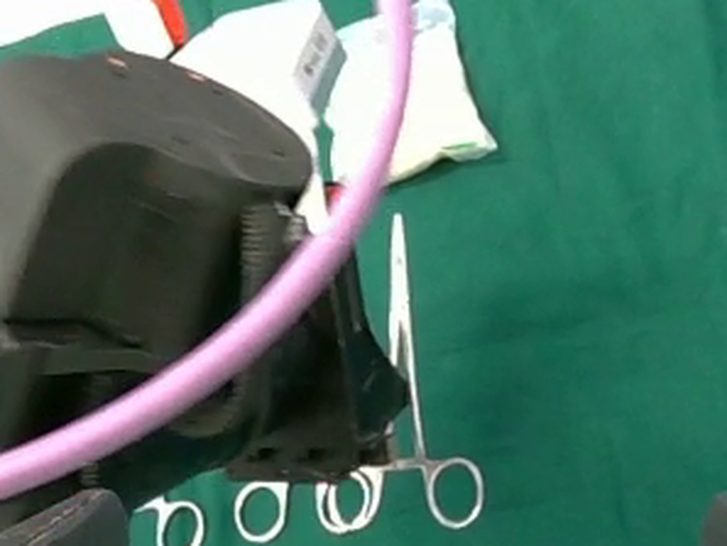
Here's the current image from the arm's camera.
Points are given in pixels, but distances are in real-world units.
The estimated distance from the point at (613, 67) to the point at (691, 383) is 184 mm.
The Euclidean distance from the point at (194, 517) to the point at (667, 439) measures 238 mm.
Relative to the camera, the point at (194, 517) sits at a depth of 489 mm.
The point at (532, 348) lies at roughly 467 mm from the camera.
Along the depth axis, the point at (444, 263) lies beyond the point at (691, 383) by 73 mm.
The distance between the lens and the point at (613, 67) is 522 mm.
A string stretched from the point at (444, 263) to the point at (529, 353) would measure 71 mm.
In camera coordinates, the point at (529, 353) has a depth of 466 mm.
